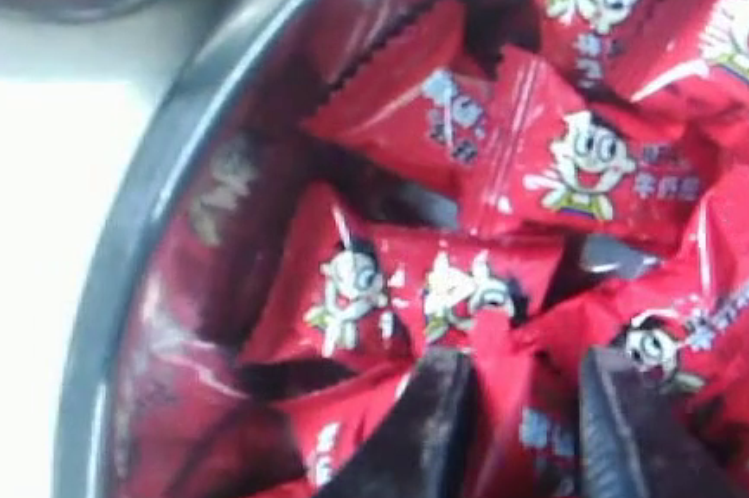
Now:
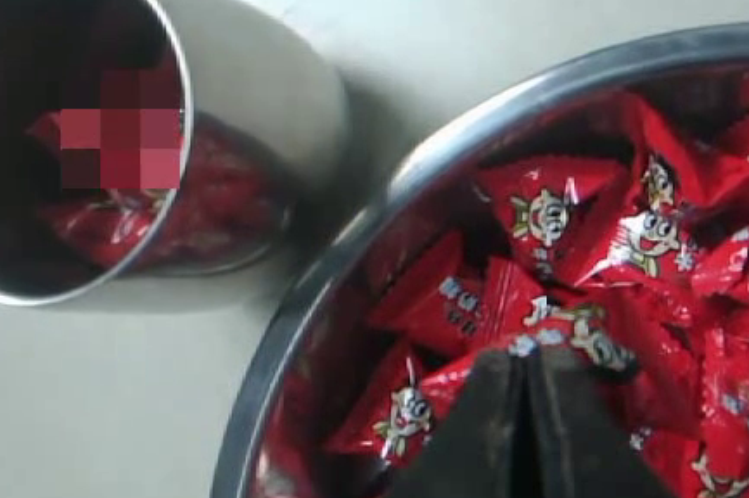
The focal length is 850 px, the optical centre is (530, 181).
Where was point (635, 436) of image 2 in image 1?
[702, 329]
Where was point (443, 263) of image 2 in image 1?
[432, 48]
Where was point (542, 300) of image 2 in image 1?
[583, 116]
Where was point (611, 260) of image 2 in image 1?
[697, 63]
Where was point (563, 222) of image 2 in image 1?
out of view
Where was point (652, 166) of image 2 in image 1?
out of view
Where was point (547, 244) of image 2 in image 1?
[601, 29]
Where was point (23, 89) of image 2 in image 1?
out of view
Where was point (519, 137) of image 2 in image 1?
out of view
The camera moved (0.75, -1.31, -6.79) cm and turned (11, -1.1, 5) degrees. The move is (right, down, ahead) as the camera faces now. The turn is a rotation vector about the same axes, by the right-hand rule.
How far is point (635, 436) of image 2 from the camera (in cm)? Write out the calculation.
In image 1: (702, 329)
Lens distortion: small
Corrected for the turn = (702, 329) rotated by (-11, 1.1, -5) degrees = (749, 488)
Shift in x = 749 - 635 = 114 px
Pixels from centre = 749 - 530 = 219 px
Depth = (focal length · move right - pixels from centre · move ahead) / shift = (850 · 0.75 - 219 · (-6.79)) / 114 = (637.5 - (-1487.01)) / 114 = 2124.51 / 114 = 18.6 cm
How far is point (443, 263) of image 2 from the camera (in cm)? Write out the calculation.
In image 1: (432, 48)
Lens distortion: small
Corrected for the turn = (432, 48) rotated by (-11, 1.1, -5) degrees = (445, 220)
Shift in y = 220 - 263 = -43 px
Pixels from centre = 220 - 181 = 39 px
Depth = (focal length · move down - pixels from centre · move ahead) / shift = (850 · (-1.31) - 39 · (-6.79)) / (-43) = (-1113.5 - (-264.81)) / (-43) = -848.69 / (-43) = 19.7 cm
